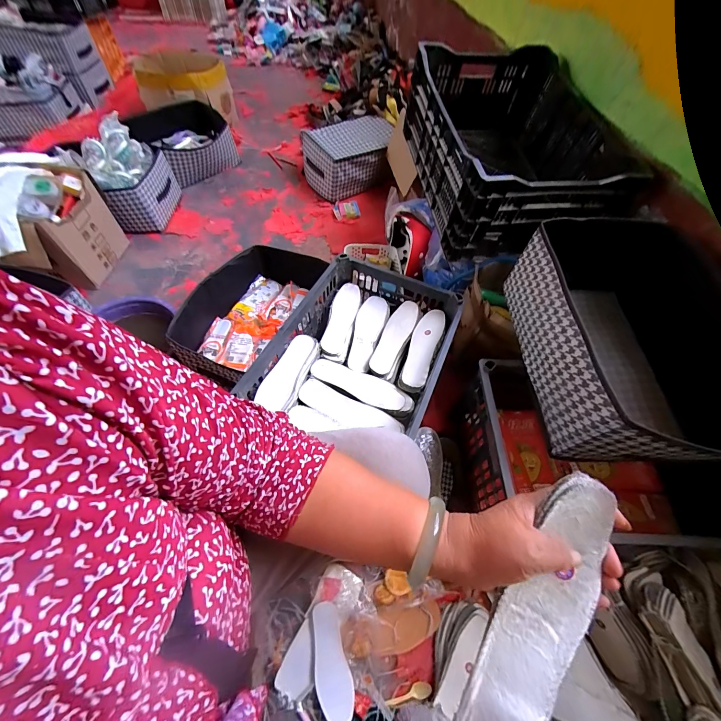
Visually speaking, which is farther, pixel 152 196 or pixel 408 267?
pixel 152 196

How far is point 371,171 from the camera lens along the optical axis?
1417 mm

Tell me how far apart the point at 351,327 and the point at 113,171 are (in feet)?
3.775

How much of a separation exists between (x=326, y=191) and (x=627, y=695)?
1673 millimetres

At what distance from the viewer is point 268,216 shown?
54.38 inches

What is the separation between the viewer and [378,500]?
0.286m

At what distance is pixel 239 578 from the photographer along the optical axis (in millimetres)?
302

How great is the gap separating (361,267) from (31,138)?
2.247 meters

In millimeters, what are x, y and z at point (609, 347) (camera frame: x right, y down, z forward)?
(539, -27, 705)

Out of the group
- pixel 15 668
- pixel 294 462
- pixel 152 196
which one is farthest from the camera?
pixel 152 196

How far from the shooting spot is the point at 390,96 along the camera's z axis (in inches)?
57.12

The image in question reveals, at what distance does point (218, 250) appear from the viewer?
1.275m

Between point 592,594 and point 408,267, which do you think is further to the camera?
point 408,267

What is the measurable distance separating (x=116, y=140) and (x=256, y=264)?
2.816 ft

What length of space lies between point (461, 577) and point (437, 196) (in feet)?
2.860

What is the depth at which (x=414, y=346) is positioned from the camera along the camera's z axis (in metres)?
0.789

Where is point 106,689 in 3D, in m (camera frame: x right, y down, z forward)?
(-0.116, 0.150, 0.149)

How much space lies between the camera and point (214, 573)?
24.7cm

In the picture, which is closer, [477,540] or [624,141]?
[477,540]

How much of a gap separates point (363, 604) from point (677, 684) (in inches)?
20.06

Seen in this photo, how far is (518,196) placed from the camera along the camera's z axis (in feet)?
2.292

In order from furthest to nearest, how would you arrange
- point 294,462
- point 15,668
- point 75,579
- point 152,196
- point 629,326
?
point 152,196
point 629,326
point 294,462
point 75,579
point 15,668

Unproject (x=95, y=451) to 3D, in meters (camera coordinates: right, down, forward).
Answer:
(-0.126, 0.043, 0.155)
